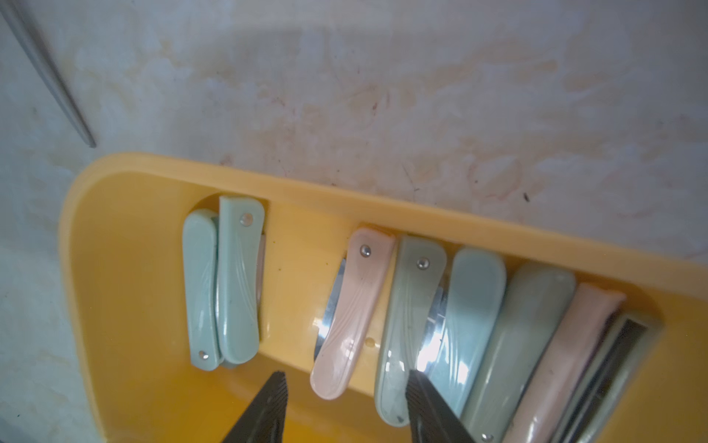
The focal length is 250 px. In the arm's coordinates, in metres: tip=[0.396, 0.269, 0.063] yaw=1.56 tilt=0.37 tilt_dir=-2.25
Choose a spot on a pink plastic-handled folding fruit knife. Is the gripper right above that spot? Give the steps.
Pink plastic-handled folding fruit knife: pixel (350, 306)
Going straight down, the gripper lands at: (371, 319)
Offset right in the picture ≈ -0.011 m
Offset up in the picture ≈ 0.006 m
Picture right, in the arm's axes = (cos(yaw), sin(yaw)) = (cos(1.56), sin(1.56)) = (0.011, 1.000)
Picture up, in the arm's axes = (-sin(yaw), cos(yaw)) = (-1.000, 0.011)
Move = offset right × picture right + offset up × picture up = -0.011 × (0.011, 1.000) + 0.006 × (-1.000, 0.011) = (-0.006, -0.011) m
Target = tip + move = (0.396, 0.269) + (-0.006, -0.011) = (0.390, 0.258) m
Distance to move = √((-0.006)² + (-0.011)²) = 0.013 m
Lined up (within 0.02 m)? 0.013 < 0.02, so yes
